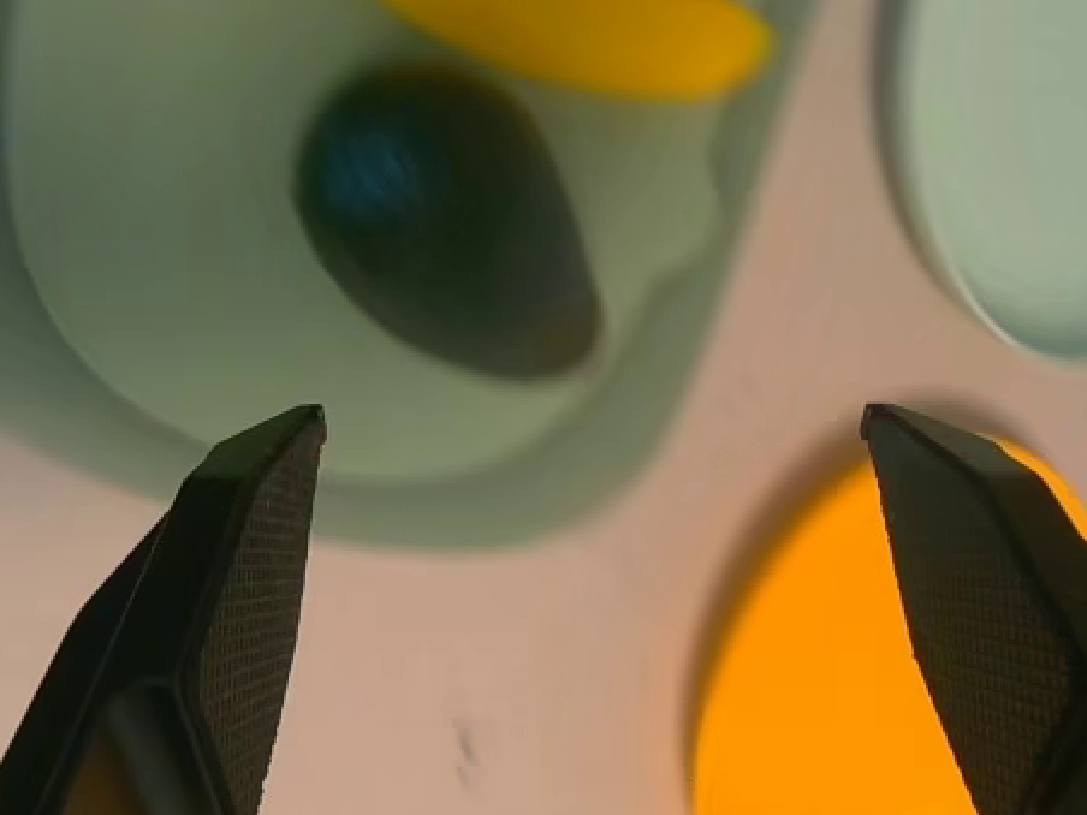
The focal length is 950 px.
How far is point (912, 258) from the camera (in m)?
0.32
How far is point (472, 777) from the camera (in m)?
0.28
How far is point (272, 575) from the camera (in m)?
0.10
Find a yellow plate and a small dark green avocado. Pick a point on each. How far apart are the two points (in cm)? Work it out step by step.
Yellow plate: pixel (821, 741), depth ≈ 31.8 cm
Small dark green avocado: pixel (436, 212), depth ≈ 24.8 cm
Offset in the image plane ≈ 20.7 cm
Depth offset = 31.8 - 24.8 = 7.0 cm
Distance = sqrt(offset in the image plane^2 + depth offset^2) = sqrt(20.7^2 + 7.0^2) = 21.9 cm
